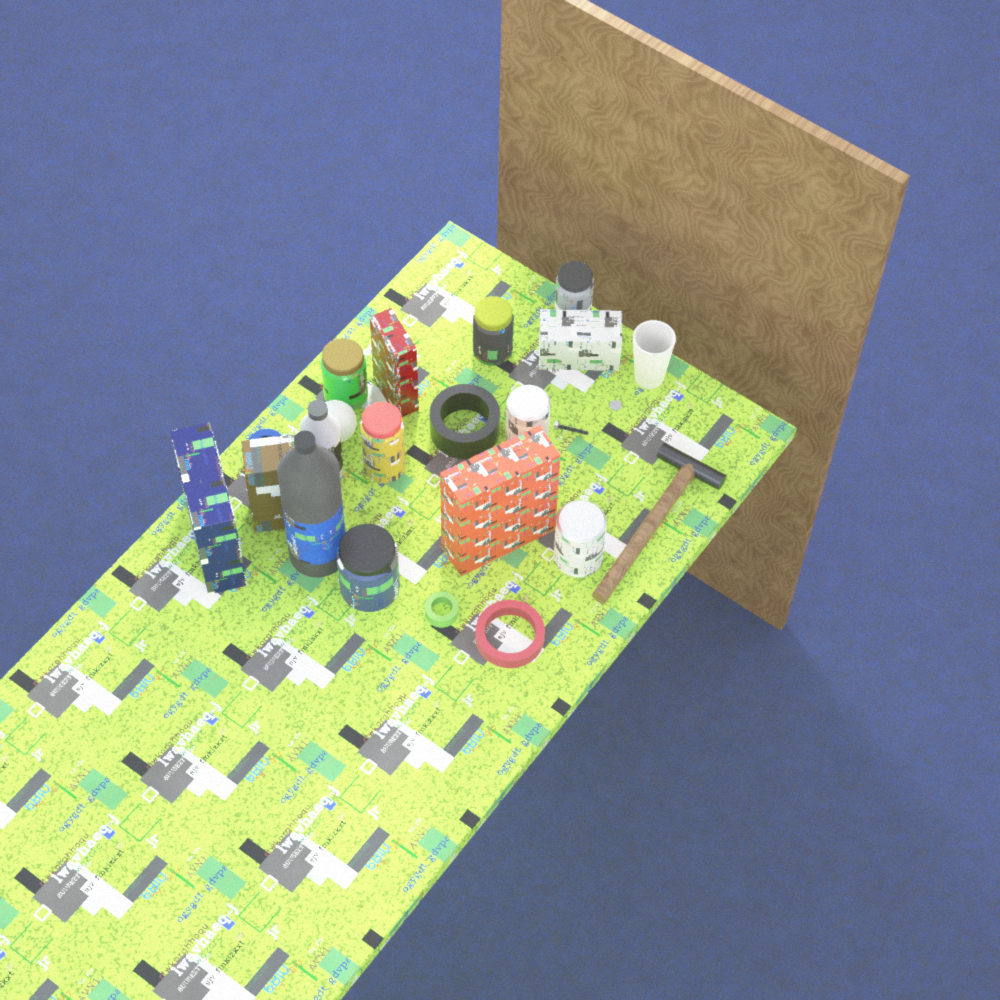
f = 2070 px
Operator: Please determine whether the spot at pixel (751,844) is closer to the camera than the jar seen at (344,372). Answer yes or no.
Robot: No.
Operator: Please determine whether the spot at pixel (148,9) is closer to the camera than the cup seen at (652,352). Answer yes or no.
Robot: No.
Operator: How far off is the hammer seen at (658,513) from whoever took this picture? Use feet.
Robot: 10.3 feet.
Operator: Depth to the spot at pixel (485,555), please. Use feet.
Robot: 10.2 feet.
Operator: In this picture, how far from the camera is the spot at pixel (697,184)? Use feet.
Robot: 10.6 feet.
